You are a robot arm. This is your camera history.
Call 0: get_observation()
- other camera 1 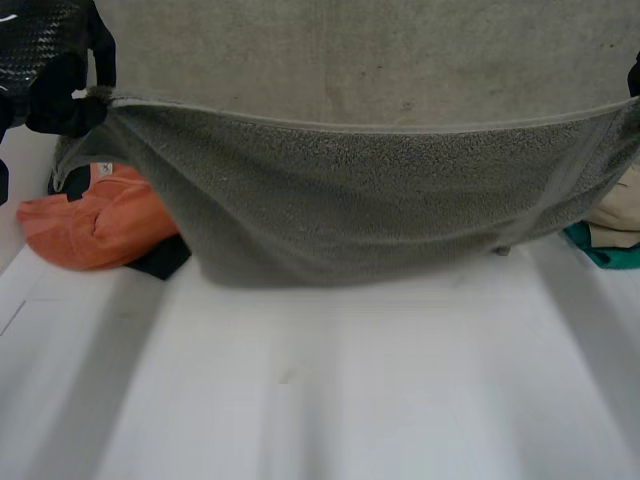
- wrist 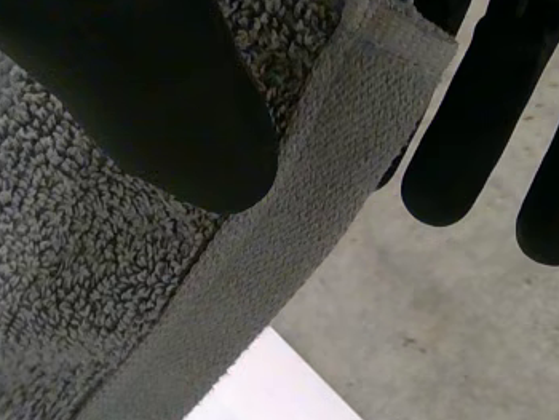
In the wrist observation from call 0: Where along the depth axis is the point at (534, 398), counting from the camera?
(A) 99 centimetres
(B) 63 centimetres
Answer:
B
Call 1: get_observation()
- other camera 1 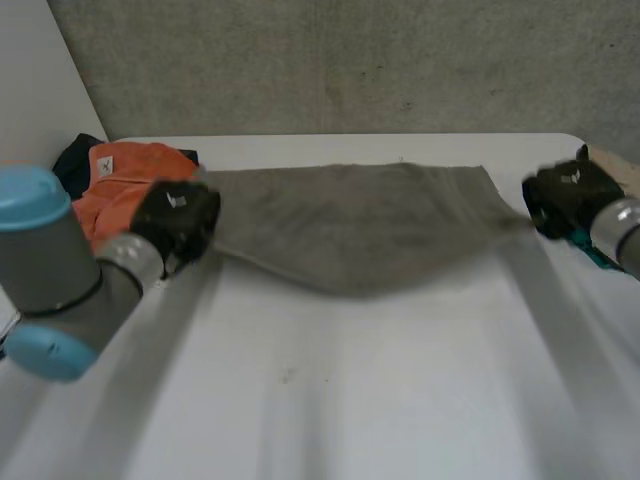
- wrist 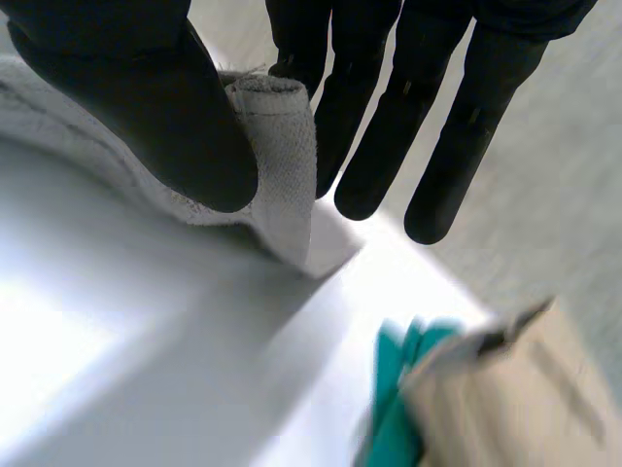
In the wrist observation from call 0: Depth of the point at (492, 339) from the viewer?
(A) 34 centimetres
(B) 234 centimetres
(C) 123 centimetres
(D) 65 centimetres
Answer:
D
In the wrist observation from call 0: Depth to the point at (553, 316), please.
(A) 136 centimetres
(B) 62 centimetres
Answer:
B
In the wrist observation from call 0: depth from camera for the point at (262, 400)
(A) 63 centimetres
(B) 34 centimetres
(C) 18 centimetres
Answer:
A
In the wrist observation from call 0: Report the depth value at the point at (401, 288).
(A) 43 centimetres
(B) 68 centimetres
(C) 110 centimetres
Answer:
B
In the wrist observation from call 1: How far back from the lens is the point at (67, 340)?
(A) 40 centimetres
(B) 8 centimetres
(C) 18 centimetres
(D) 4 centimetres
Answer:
C
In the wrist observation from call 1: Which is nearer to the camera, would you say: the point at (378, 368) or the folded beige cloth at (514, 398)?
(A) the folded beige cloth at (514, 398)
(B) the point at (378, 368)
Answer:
A
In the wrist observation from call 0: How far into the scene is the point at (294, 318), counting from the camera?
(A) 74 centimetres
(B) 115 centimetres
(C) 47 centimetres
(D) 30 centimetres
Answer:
A
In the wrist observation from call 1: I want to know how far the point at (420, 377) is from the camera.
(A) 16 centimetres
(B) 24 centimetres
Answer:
B
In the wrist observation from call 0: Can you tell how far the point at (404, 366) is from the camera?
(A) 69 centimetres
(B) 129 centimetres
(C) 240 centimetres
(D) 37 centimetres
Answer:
A
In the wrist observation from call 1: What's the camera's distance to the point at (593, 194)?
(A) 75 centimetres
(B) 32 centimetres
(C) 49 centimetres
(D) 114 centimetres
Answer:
C
